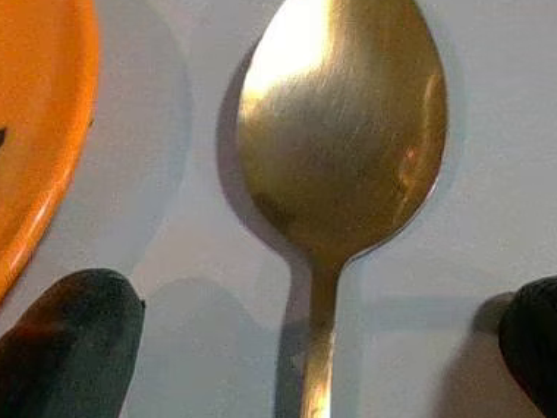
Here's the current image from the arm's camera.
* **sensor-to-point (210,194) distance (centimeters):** 11.7
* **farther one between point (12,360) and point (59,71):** point (59,71)
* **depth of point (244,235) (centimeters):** 11.3
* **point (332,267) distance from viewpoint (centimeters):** 10.4
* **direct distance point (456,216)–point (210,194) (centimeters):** 4.7
